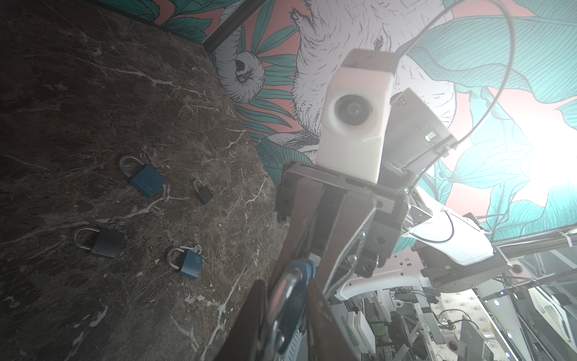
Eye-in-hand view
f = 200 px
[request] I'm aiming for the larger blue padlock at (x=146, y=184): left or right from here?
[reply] Left
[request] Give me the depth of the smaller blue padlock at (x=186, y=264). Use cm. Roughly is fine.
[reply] 34 centimetres
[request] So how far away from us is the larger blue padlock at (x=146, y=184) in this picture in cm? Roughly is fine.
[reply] 33 centimetres
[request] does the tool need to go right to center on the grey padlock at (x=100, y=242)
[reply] Nope
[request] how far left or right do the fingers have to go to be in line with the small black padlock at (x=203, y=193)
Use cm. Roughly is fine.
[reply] Left by 16 centimetres
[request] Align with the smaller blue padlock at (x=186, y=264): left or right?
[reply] Left
